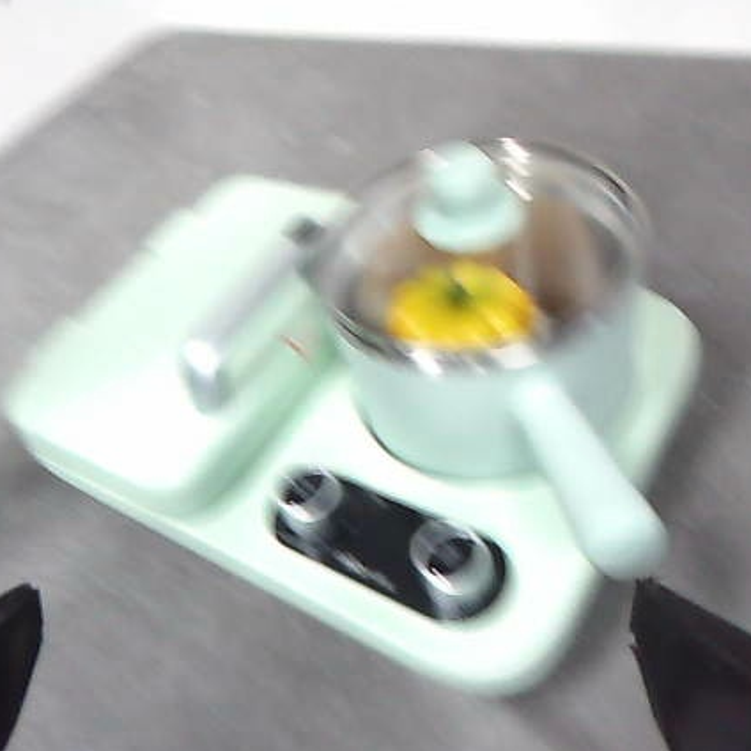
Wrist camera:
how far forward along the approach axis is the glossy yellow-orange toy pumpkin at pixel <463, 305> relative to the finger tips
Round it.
about 31 cm

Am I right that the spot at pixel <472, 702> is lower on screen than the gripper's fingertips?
yep

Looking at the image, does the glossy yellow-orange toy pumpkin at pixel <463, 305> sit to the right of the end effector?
yep

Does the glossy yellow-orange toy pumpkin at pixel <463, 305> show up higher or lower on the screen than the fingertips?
higher

